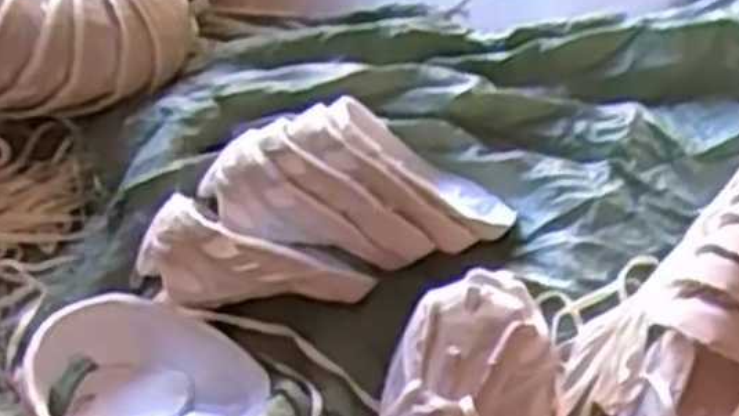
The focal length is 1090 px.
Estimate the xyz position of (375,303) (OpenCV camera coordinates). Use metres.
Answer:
(0.007, 0.093, 1.070)

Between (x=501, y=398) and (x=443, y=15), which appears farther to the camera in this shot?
(x=443, y=15)

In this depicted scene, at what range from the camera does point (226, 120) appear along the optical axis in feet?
3.776

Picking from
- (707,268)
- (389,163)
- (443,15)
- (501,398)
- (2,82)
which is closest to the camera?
(707,268)

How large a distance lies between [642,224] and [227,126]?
1.430 ft

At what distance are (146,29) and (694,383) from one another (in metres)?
0.707

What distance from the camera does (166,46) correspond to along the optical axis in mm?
1264

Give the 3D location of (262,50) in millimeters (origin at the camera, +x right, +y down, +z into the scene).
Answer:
(-122, -181, 1258)

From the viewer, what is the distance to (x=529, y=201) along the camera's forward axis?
1.083 m

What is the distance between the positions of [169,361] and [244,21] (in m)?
0.502

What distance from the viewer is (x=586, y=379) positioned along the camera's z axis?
962mm

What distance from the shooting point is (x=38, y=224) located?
1.166m

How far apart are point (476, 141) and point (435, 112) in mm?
55

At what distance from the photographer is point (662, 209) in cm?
105.5

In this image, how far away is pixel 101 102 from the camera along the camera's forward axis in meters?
1.246

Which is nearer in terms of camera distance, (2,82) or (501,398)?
(501,398)

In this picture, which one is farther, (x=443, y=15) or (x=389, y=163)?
(x=443, y=15)

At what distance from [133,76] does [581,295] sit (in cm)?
59.1

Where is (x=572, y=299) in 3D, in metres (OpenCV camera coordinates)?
(0.189, 0.085, 1.007)

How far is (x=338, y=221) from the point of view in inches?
41.29

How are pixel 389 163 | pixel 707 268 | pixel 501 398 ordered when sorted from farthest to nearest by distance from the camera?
pixel 389 163 → pixel 501 398 → pixel 707 268

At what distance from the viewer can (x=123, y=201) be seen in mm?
1126

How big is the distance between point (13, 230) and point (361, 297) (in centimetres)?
38.0
